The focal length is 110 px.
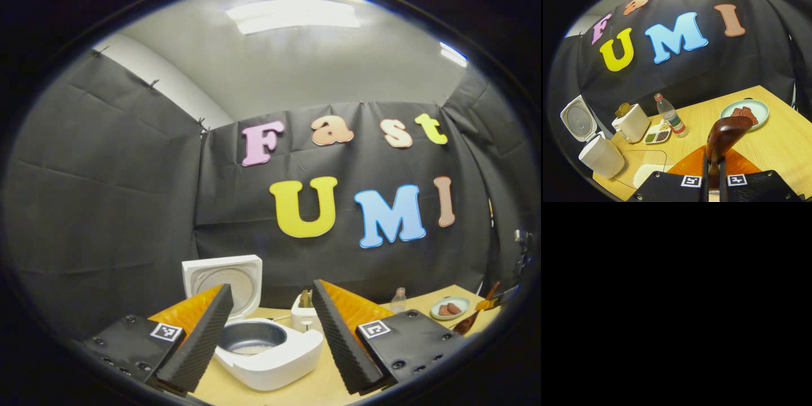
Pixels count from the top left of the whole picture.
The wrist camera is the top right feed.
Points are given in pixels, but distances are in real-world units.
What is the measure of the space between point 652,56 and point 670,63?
5.41 inches

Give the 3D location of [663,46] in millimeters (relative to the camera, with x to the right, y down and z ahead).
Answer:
(-111, -366, 608)

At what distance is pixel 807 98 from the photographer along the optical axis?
0.314 m

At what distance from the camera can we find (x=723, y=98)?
0.596 meters

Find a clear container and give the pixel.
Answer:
[643, 166]

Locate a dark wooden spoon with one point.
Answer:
[726, 133]

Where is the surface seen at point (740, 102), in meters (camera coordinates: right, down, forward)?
(0.272, 0.007, 0.427)

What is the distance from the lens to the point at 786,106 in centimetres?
27.1

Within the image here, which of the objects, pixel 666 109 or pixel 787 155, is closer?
pixel 787 155

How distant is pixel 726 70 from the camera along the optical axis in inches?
23.26

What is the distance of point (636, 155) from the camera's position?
1.530 feet

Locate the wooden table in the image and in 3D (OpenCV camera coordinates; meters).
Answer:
[795, 152], at (0.276, 0.159, 0.129)

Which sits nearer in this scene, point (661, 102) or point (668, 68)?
point (661, 102)

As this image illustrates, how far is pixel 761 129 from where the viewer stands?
27.0cm

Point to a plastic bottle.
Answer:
[670, 114]

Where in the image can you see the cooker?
[598,155]

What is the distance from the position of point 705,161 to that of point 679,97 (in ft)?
2.058

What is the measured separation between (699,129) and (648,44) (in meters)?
0.629

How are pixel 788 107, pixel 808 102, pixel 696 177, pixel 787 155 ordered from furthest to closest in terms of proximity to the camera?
pixel 808 102 → pixel 788 107 → pixel 787 155 → pixel 696 177

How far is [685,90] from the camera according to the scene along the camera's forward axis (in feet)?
2.269

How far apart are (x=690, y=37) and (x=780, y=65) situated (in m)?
0.591

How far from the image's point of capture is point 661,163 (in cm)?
35.4

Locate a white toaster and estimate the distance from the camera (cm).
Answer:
(631,122), 56.8 cm
